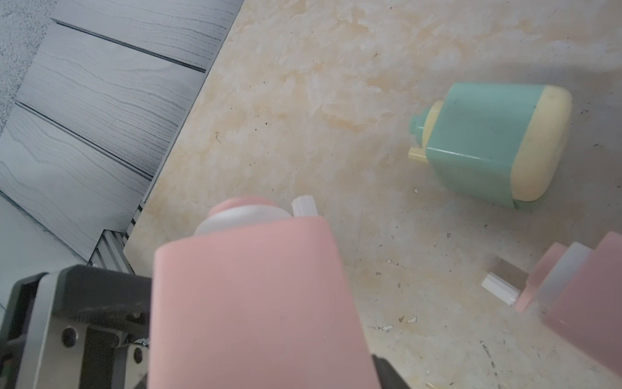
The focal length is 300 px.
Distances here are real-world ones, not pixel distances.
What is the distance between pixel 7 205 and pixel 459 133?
0.754 metres

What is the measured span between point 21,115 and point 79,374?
0.642 meters

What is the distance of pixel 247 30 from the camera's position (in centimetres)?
49.6

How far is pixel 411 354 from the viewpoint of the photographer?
0.252m

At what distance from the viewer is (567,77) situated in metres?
0.252

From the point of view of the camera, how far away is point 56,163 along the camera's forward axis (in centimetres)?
52.7

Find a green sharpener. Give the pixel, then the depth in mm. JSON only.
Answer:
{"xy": [494, 143], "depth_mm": 191}

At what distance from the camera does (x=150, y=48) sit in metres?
0.536

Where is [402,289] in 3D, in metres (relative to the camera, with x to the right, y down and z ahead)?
(0.074, 0.074, 0.268)

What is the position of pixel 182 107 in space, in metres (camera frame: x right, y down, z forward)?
(-0.250, -0.156, 0.561)

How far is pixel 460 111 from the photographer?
0.671 ft

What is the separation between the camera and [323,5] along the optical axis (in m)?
0.412

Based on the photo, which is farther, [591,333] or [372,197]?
[372,197]

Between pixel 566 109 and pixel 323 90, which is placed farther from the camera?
pixel 323 90

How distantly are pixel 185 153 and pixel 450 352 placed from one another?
1.468ft

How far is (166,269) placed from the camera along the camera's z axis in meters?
0.080

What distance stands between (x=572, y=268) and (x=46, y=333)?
0.231 metres

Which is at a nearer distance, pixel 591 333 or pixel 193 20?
pixel 591 333
